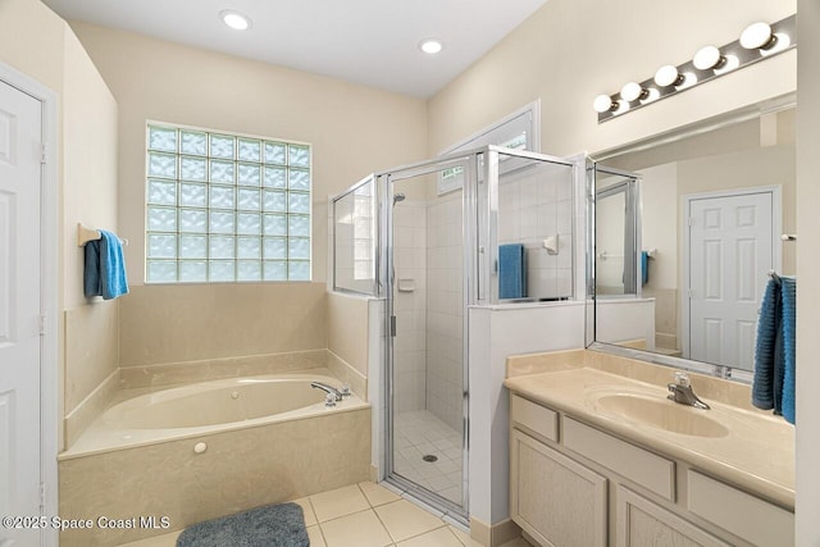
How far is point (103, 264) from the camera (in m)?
2.027
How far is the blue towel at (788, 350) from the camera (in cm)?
90.3
